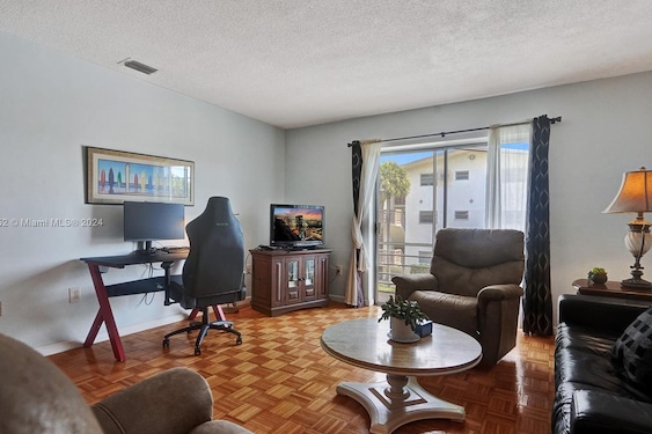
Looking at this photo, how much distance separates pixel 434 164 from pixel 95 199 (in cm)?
347

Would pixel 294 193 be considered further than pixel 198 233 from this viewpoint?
Yes

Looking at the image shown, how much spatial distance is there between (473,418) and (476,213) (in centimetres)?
239

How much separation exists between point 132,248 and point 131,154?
0.86 metres

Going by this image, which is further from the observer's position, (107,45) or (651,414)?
(107,45)

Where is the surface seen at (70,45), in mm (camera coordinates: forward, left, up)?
(2681, 1930, 1290)

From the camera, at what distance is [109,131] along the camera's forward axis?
3119 millimetres

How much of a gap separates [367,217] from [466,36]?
2357 mm

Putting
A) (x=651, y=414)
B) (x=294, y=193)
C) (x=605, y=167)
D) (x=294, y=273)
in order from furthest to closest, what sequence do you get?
(x=294, y=193) > (x=294, y=273) > (x=605, y=167) > (x=651, y=414)

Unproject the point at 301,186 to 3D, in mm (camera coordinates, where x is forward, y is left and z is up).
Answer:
(5016, 346, 424)

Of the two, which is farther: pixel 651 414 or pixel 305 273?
pixel 305 273

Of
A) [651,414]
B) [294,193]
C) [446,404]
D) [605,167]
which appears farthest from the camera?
[294,193]

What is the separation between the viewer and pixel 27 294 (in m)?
2.61

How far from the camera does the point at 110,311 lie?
2720mm

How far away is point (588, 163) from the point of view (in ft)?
10.5

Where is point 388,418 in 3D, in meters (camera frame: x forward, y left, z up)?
(1.76, -0.31, -1.02)

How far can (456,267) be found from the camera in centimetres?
314

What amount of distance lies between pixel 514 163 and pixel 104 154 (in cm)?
380

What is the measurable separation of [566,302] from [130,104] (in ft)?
12.4

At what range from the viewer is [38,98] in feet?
8.80

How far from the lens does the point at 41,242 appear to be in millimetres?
2688

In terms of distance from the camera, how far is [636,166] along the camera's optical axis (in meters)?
3.04

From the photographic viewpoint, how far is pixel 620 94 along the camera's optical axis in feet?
10.2
